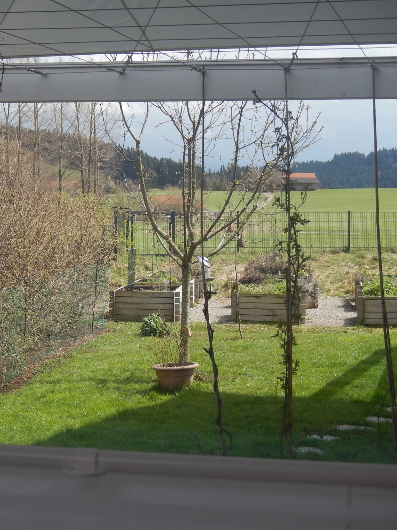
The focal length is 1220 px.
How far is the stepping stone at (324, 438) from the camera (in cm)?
1056.7
